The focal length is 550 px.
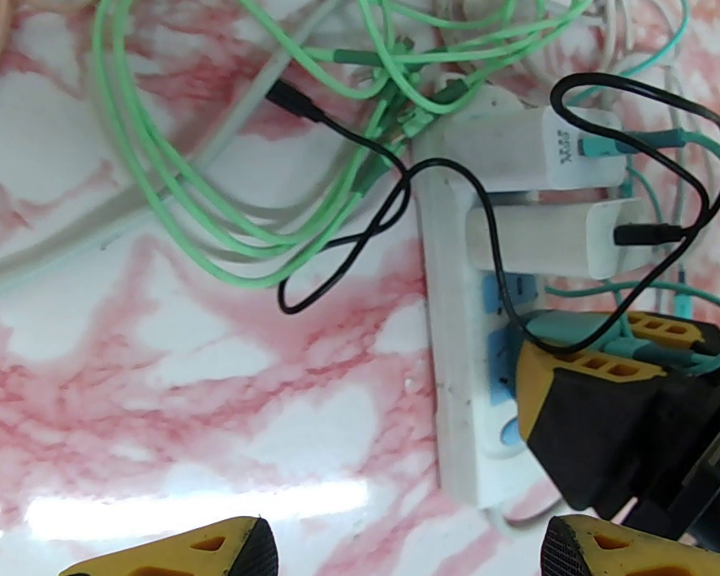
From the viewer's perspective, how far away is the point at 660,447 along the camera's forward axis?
0.15 m

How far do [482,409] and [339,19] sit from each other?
6.91 inches

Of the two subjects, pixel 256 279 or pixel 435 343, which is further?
pixel 435 343

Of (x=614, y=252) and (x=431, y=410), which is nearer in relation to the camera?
(x=614, y=252)

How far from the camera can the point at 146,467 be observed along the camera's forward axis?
180mm

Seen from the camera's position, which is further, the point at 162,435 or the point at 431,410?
the point at 431,410

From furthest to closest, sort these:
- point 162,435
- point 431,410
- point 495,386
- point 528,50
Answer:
point 431,410, point 495,386, point 528,50, point 162,435

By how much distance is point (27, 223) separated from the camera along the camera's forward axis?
0.501 ft

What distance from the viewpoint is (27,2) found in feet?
0.46

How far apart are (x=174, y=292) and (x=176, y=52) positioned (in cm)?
8.5

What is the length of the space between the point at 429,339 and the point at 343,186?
3.22 inches

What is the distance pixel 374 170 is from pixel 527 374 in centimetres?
10.1

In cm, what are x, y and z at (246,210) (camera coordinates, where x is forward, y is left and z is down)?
(19.5, 4.1, -2.8)

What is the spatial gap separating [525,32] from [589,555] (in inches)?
7.71

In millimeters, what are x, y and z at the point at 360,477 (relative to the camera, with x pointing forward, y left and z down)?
(231, 1, 83)

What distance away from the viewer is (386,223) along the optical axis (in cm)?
22.5

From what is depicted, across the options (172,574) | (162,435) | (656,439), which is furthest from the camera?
(162,435)

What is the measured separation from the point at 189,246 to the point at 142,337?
0.04 m

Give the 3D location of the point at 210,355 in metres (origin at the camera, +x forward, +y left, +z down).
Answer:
(0.192, 0.054, 0.024)

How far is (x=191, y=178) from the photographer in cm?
16.8

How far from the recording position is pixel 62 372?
0.534 ft

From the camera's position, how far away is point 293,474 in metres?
0.21

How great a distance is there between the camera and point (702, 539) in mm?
146
